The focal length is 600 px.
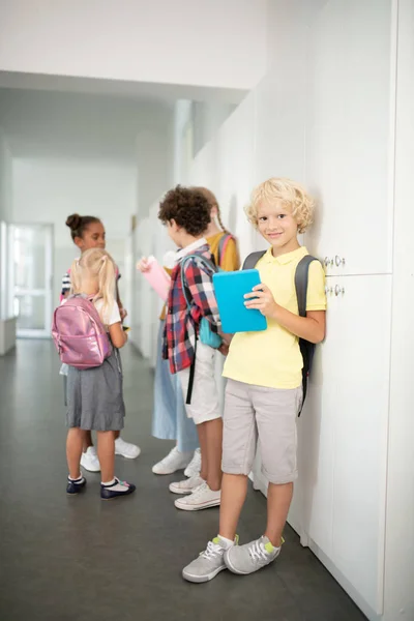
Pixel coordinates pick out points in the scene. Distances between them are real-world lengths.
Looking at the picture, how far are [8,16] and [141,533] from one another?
8.58 feet

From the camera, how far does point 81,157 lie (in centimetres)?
1149

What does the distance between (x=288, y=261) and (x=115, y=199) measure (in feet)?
39.4

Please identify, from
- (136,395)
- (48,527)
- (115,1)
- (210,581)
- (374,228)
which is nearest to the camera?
(374,228)

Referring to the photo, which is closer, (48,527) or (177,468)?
(48,527)

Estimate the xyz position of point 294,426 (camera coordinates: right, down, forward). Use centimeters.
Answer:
(31, 41, 210)

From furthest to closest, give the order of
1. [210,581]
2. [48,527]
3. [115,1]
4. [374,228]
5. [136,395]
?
[136,395], [115,1], [48,527], [210,581], [374,228]

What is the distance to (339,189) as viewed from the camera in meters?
2.02

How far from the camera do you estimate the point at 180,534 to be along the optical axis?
2.48 meters

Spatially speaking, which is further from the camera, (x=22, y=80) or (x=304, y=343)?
(x=22, y=80)

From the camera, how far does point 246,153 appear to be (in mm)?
3168

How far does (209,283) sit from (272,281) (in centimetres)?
50

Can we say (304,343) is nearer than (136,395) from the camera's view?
Yes

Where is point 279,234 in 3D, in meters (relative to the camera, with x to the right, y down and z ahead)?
(0.26, -0.27, 2.13)

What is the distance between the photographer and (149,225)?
7969 millimetres

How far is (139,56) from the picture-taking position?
10.5 ft

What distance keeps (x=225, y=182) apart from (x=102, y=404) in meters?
1.57

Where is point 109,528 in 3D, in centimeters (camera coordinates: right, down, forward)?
(-41, 92, 253)

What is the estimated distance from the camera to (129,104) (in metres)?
7.96

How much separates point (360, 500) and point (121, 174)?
11630 millimetres

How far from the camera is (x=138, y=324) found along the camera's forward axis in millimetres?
10148

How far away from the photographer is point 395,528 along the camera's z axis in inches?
67.6

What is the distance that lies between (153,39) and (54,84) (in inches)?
23.6
